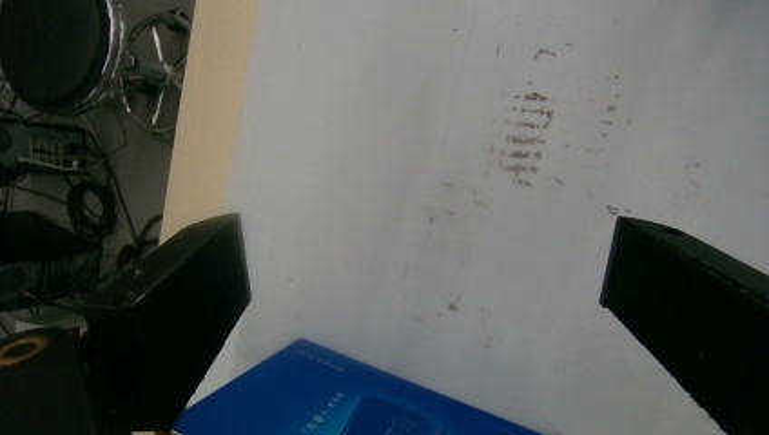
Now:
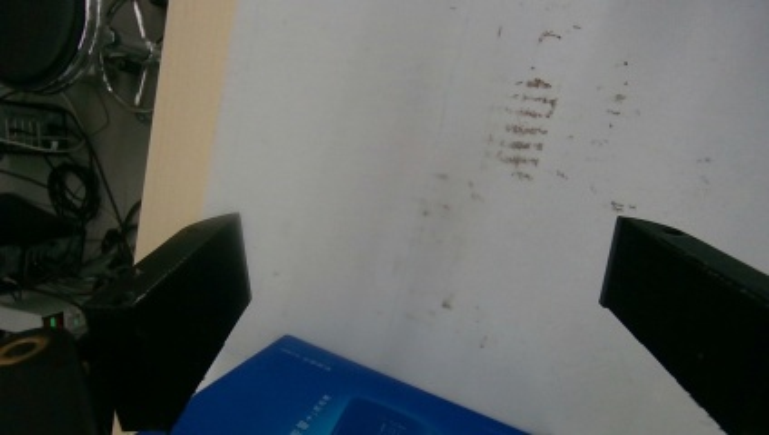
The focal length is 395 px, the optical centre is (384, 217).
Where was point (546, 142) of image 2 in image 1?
[544, 151]
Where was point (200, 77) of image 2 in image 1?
[220, 96]
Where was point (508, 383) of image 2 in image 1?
[514, 382]
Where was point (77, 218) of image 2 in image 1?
[94, 234]
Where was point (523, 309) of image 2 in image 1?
[526, 310]
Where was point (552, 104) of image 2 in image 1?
[548, 115]
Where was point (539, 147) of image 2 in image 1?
[538, 156]
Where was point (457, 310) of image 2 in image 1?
[464, 312]
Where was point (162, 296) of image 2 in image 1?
on the gripper
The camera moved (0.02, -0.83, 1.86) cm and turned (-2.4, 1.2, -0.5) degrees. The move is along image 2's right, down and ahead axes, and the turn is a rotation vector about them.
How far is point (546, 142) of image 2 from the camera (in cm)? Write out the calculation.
Same point in image 1: (544, 151)
Lens distortion: small
With the camera's turn undone = (544, 151) rotated by (2.4, -1.2, 0.5) degrees = (536, 136)
Parallax in x = 536 - 546 = -10 px
Pixels from centre = 536 - 384 = 152 px
Depth = (focal length * move right - pixels from centre * move ahead) / parallax = (395 * 0.02 - 152 * 1.86) / (-10) = (7.9 - 282.72) / (-10) = -274.82 / (-10) = 27.5 cm
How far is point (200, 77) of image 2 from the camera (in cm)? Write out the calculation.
Same point in image 1: (220, 96)
Lens distortion: small
With the camera's turn undone = (220, 96) rotated by (2.4, -1.2, 0.5) degrees = (209, 75)
Parallax in x = 209 - 200 = 9 px, too small to triangulate
Depth by eye ≈ 36.3 cm
